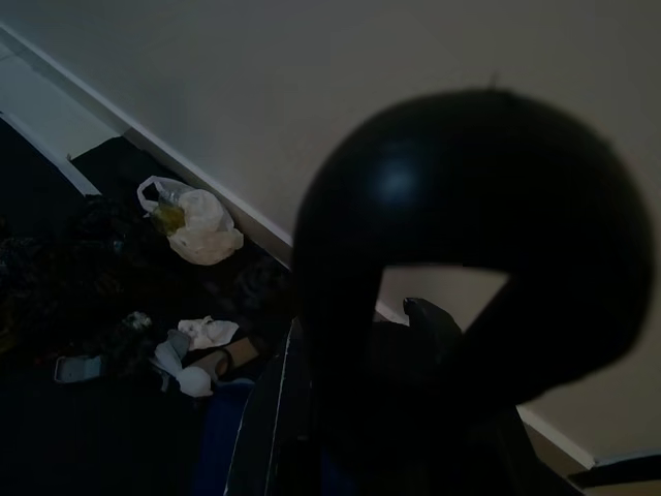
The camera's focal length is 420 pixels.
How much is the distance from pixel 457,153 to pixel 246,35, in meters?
0.48
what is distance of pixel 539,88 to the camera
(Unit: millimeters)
300
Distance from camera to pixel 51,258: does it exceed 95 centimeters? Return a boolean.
false
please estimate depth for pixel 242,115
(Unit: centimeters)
59
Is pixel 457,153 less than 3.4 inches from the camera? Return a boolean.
true
